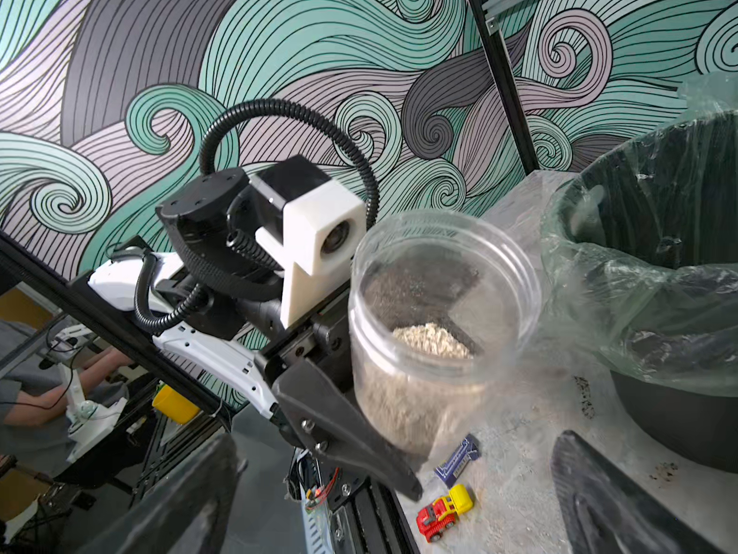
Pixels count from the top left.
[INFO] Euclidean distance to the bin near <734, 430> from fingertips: 0.341 meters
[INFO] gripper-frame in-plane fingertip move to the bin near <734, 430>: right: 0.287 meters; down: 0.142 meters
